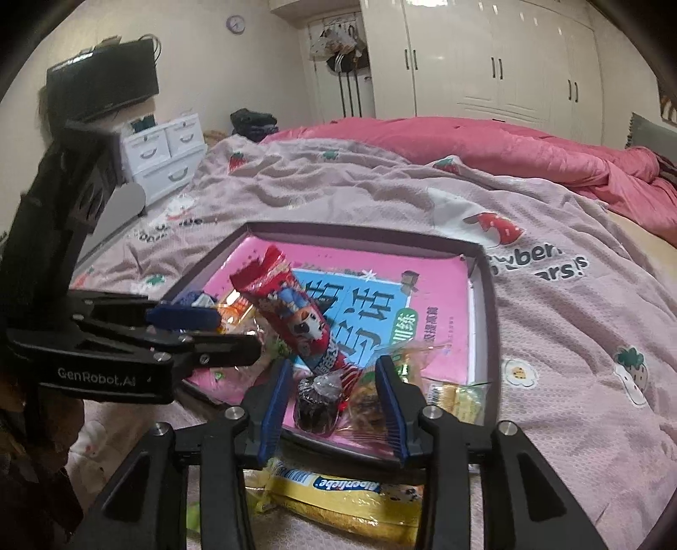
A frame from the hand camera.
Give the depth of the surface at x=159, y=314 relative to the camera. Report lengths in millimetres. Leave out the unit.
150

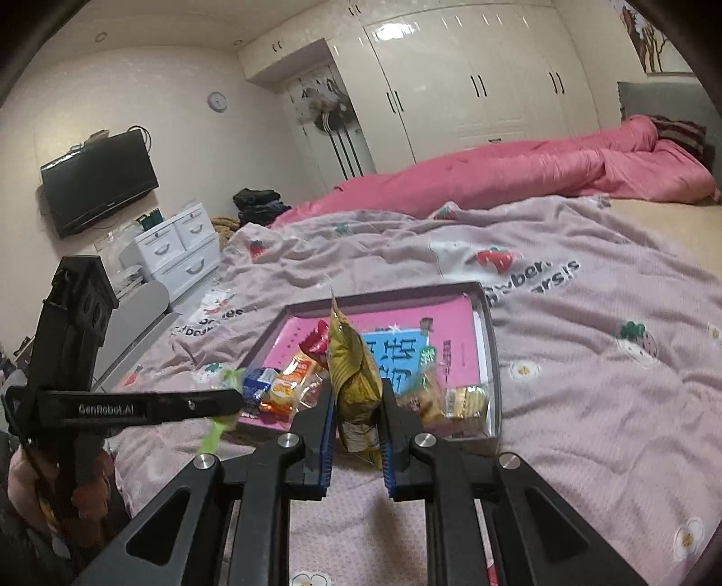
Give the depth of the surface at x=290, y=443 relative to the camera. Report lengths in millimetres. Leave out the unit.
75

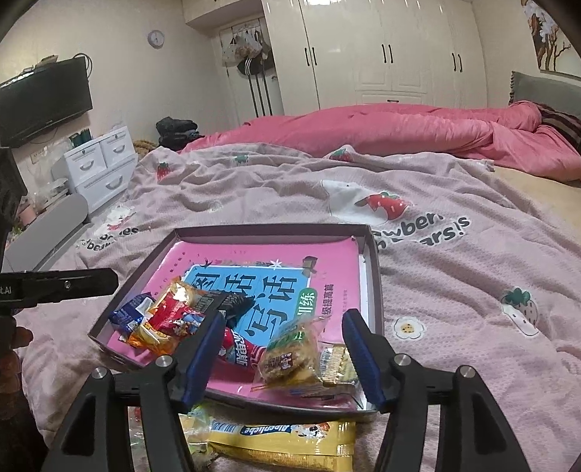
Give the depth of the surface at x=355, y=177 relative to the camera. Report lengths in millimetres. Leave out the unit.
423

